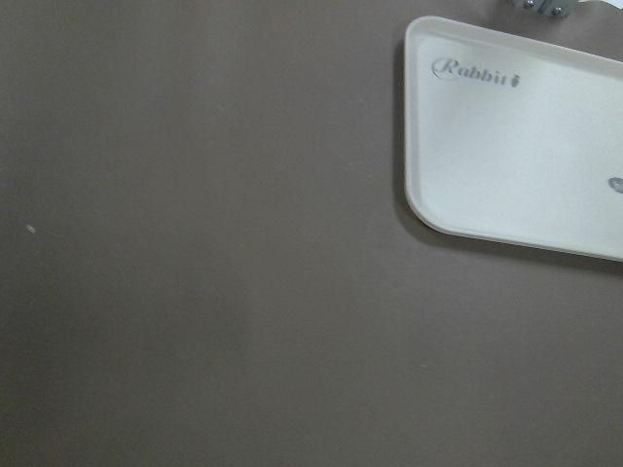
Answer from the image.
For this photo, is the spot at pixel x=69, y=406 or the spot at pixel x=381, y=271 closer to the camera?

the spot at pixel x=69, y=406

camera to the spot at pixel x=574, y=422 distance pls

~303mm

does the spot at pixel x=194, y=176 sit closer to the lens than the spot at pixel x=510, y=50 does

yep

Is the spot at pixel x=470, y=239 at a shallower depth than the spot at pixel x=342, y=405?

nope

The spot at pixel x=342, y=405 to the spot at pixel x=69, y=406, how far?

~159mm

